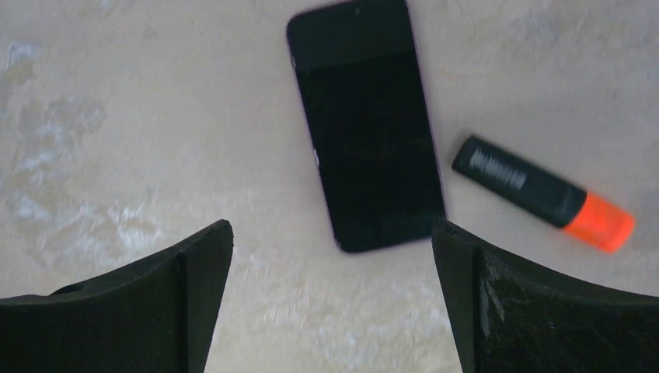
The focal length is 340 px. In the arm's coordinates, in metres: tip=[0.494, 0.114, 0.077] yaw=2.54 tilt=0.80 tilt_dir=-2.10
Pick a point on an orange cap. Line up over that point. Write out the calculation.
Orange cap: pixel (599, 221)
Going straight down, the gripper lands at: (341, 207)
Gap right in the picture ≈ 0.149 m
Gap up in the picture ≈ -0.007 m
Picture right, in the arm's axes = (cos(yaw), sin(yaw)) = (cos(2.54), sin(2.54)) = (-0.824, 0.566)
Picture up, in the arm's axes = (-sin(yaw), cos(yaw)) = (-0.566, -0.824)
Move = gap right · picture right + gap up · picture up = 0.149 · (-0.824, 0.566) + (-0.007) · (-0.566, -0.824) = (-0.119, 0.090) m
New position = tip + move = (0.494, 0.114) + (-0.119, 0.090) = (0.375, 0.204) m
Length of the move = √((-0.119)² + 0.090²) = 0.149 m
Lined up to begin with (within 0.02 m)? 0.149 ≥ 0.02, so no
